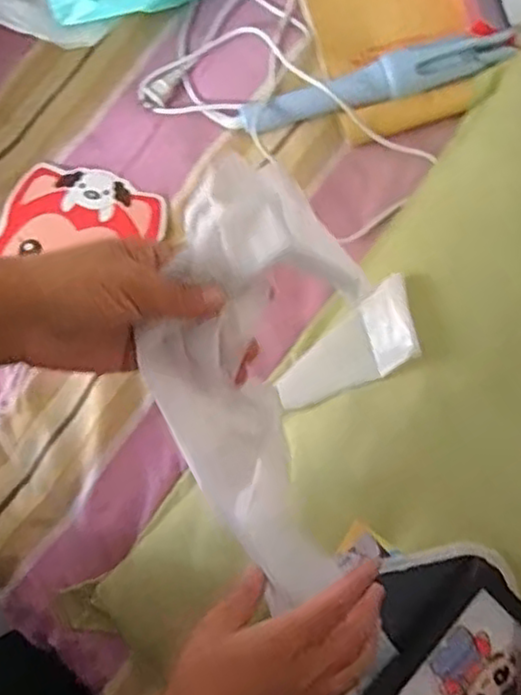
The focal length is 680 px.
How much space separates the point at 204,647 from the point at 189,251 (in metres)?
0.229

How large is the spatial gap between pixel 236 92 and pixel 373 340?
328 mm

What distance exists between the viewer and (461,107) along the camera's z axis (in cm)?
65.6

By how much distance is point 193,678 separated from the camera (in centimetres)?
40.7

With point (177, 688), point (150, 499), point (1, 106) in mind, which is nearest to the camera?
point (177, 688)

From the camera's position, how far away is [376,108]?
0.656m

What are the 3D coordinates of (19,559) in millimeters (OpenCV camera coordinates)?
(-208, 183, 644)

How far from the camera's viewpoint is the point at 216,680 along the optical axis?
40.3 cm

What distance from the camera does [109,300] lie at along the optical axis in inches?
14.04

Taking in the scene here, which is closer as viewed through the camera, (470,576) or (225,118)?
(470,576)

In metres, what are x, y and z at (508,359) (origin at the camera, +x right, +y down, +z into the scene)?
(0.203, 0.010, 0.543)

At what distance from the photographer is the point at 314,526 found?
0.533m

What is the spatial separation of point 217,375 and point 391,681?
0.274 m

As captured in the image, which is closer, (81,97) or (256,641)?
(256,641)

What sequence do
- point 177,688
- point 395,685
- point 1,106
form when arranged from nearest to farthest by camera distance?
point 177,688 < point 395,685 < point 1,106

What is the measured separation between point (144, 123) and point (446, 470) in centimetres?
44.8

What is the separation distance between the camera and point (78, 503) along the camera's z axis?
2.120 ft

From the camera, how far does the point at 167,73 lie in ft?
2.241

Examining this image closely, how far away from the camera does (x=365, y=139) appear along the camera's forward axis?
663 mm

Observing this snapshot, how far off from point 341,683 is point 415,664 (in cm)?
8.5

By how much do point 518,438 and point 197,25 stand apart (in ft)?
1.680

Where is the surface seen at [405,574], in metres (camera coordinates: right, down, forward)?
(0.110, 0.169, 0.522)
